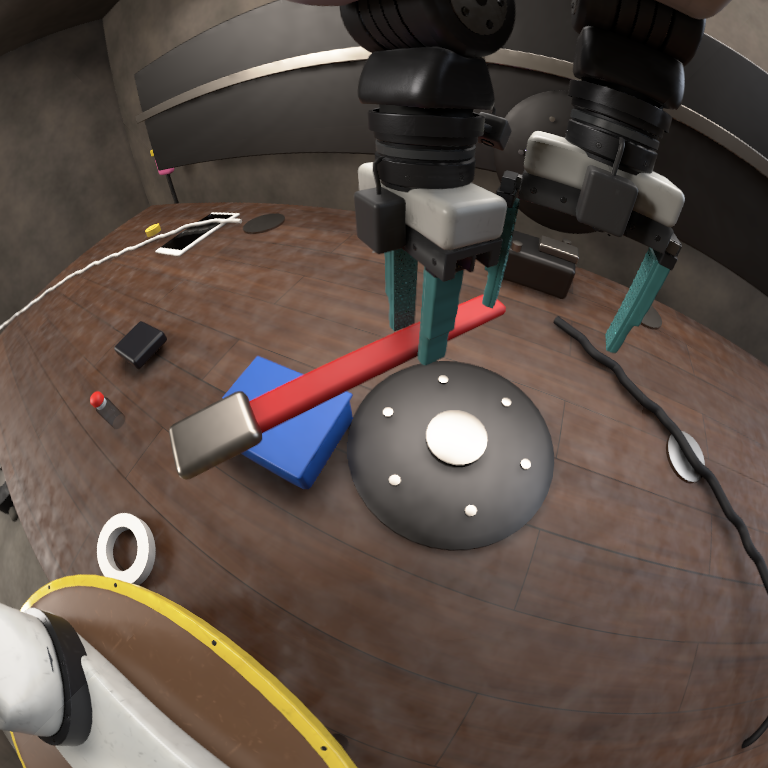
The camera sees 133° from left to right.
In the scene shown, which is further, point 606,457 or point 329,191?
point 329,191

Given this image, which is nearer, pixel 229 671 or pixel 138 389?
pixel 229 671

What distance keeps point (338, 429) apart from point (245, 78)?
1.298 meters

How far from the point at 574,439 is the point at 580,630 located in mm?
302

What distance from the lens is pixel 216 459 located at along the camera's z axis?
0.740 feet

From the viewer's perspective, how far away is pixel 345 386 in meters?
0.271

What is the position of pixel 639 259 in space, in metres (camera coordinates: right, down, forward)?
(1.054, -0.514, 1.006)

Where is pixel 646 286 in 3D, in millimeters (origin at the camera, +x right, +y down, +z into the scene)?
(199, -74, 186)

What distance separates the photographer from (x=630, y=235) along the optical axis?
161 mm

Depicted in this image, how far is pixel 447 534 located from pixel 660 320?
2.643 ft

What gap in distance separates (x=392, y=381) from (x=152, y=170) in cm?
276.5

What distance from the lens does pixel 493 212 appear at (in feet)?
0.530

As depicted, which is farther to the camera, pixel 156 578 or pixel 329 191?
pixel 329 191

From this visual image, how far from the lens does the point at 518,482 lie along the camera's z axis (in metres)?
0.425

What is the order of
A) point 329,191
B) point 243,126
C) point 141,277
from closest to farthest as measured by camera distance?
1. point 141,277
2. point 243,126
3. point 329,191

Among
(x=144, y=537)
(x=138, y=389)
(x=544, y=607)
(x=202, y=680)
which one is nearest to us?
(x=202, y=680)

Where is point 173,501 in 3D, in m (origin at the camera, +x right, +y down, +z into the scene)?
(-0.330, 0.184, 0.421)

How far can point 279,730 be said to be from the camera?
0.167m

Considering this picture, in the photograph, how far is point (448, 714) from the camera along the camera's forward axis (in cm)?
24.7

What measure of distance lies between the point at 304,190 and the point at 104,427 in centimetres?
150.7

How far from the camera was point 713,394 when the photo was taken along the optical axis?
0.515m

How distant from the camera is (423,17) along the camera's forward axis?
7.9cm

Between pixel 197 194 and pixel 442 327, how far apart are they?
95.95 inches
